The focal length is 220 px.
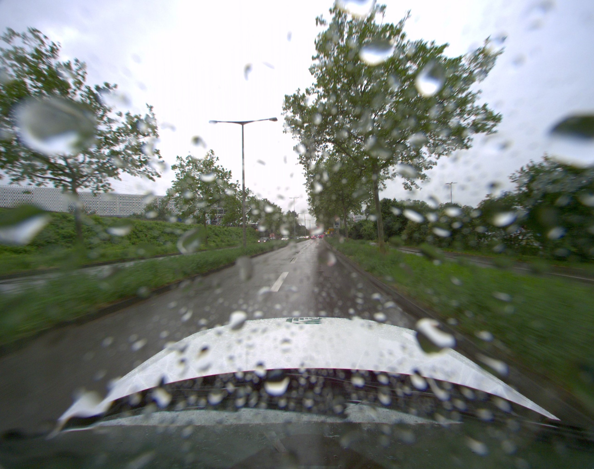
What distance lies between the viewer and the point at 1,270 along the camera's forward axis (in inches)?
356

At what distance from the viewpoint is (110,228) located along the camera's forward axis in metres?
32.7

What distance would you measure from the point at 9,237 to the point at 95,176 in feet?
53.4

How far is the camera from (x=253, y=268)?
10.2m

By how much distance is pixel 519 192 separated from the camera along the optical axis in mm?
11644

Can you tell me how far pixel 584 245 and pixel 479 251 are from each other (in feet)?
15.7

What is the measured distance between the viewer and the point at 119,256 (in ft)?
48.3

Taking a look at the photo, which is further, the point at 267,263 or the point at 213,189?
the point at 213,189

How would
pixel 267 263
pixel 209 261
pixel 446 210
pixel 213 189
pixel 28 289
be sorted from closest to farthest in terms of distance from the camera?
pixel 28 289, pixel 209 261, pixel 267 263, pixel 446 210, pixel 213 189

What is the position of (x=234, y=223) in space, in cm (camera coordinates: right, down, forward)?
(-1374, -200, 4605)

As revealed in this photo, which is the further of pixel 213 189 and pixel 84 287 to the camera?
pixel 213 189

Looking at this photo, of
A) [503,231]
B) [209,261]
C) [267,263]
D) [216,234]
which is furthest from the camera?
[216,234]

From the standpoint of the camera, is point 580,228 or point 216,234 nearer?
point 580,228

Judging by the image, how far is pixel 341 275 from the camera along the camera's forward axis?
8.12 metres

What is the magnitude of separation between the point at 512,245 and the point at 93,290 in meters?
18.4

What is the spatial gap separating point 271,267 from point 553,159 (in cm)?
1386

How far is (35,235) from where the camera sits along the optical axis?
75.7 ft

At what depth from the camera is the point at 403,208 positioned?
31.8 m

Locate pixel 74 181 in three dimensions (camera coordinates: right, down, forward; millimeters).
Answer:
(-13660, -3111, 13416)

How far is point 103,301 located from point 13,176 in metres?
17.2

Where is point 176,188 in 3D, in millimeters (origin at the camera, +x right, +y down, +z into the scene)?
(-15723, -5533, 28052)

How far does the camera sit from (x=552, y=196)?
10772 mm

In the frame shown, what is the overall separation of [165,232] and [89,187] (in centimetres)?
2977
